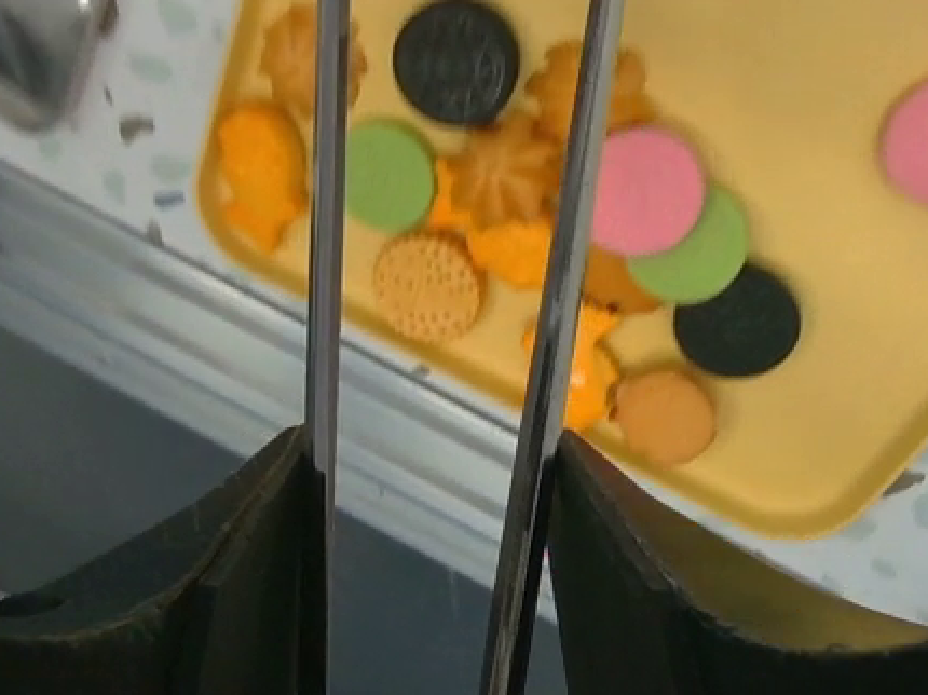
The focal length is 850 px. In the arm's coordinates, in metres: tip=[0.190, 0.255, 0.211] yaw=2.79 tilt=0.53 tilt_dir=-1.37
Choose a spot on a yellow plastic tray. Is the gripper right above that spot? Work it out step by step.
Yellow plastic tray: pixel (793, 3)
Spot straight below the gripper: (589, 183)
Offset right in the image ≈ 0.062 m
Offset up in the image ≈ 0.064 m
Image right, in the arm's axes = (cos(yaw), sin(yaw)) = (cos(2.79), sin(2.79)) = (-0.939, 0.344)
Image up, in the arm's axes = (-sin(yaw), cos(yaw)) = (-0.344, -0.939)
Move = offset right · image right + offset up · image up = 0.062 · (-0.939, 0.344) + 0.064 · (-0.344, -0.939) = (-0.080, -0.039) m
Target = tip + move = (0.190, 0.255) + (-0.080, -0.039) = (0.110, 0.216) m
Distance to move = √((-0.080)² + (-0.039)²) = 0.089 m
Lined up (within 0.02 m)? 0.089 ≥ 0.02, so no
